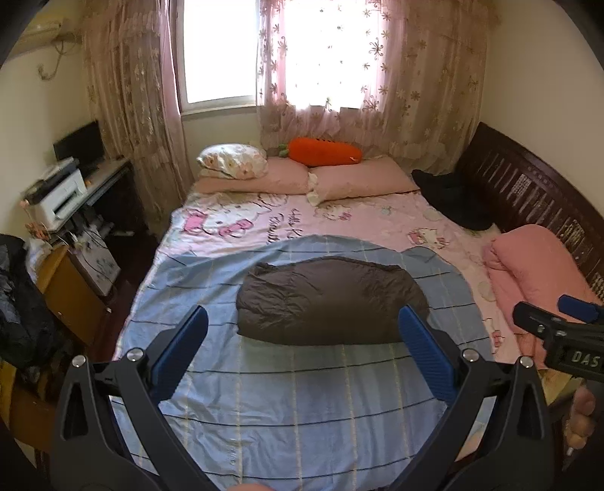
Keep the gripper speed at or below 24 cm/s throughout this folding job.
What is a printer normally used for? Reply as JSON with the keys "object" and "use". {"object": "printer", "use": "printing documents and pictures onto paper"}
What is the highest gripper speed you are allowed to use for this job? The highest allowed gripper speed is 24 cm/s.
Looking at this photo, what's the depth of the spot at column 367, row 290? Use m. approximately 0.653 m
How far is the dark brown padded garment at column 328, row 302 from me, looking through this camera? Use m. approximately 0.616 m
distance from camera to the spot at column 430, row 132? Use m. approximately 1.355 m
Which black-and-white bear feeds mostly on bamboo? The giant panda
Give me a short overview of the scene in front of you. You are facing a bedroom with a large bed covered by pink bedding and a blue checked sheet, with a dark padded item lying in the middle. Sheer patterned curtains hang at a bright window behind the bed. A desk with electronics stands on the left, and a dark wooden headboard is on the right.
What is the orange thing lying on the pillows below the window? It is a carrot-shaped plush cushion with a green top.
How far off is the blue checked sheet at column 302, row 397 from whoever took this picture? Use m. approximately 0.529 m
